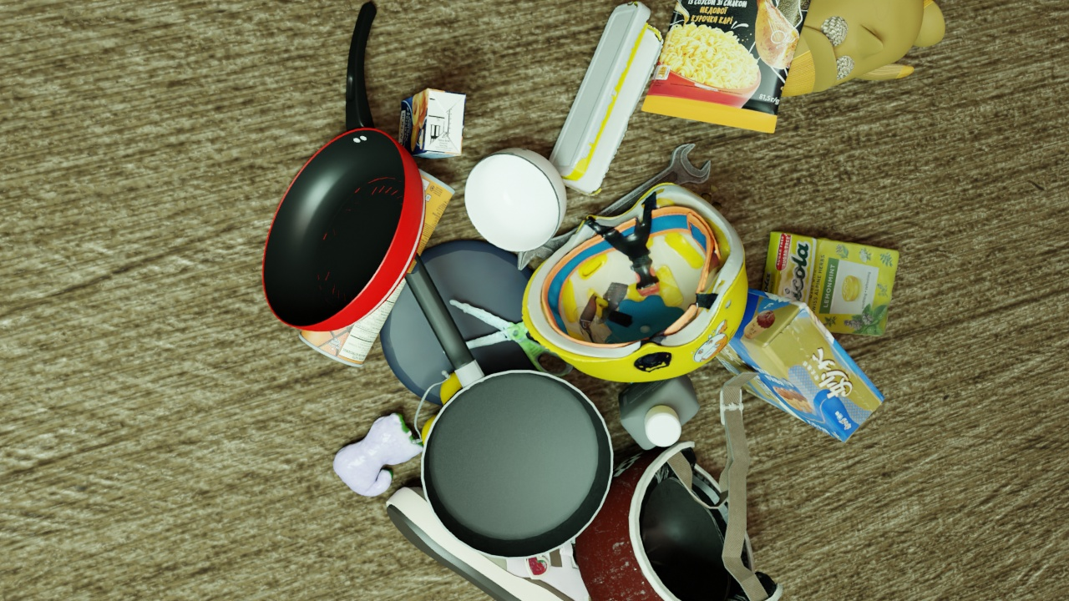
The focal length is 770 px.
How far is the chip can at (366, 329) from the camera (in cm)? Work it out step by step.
Edge pixels: (449, 186), (324, 356)
True span across the line of sight ≈ 22.7 cm
Span in the image = √((449 - 324)² + (356 - 186)²) = 211 px
Depth = focal length × true span / span in the image = 770 × 22.7 / 211 = 82.8 cm
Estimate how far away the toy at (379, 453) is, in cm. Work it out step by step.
Edge pixels: (346, 484), (411, 430)
True span across the line of sight ≈ 9.7 cm
Span in the image = √((411 - 346)² + (484 - 430)²) = 85 px
Depth = focal length × true span / span in the image = 770 × 9.7 / 85 = 87.9 cm
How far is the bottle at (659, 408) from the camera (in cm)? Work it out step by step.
Edge pixels: (619, 419), (699, 405)
True span across the line of sight ≈ 9.1 cm
Span in the image = √((699 - 619)² + (419 - 405)²) = 81 px
Depth = focal length × true span / span in the image = 770 × 9.1 / 81 = 86.5 cm
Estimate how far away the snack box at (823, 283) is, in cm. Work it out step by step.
Edge pixels: (764, 274), (891, 295)
True span across the line of sight ≈ 16.6 cm
Span in the image = √((891 - 764)² + (295 - 274)²) = 129 px
Depth = focal length × true span / span in the image = 770 × 16.6 / 129 = 99.1 cm
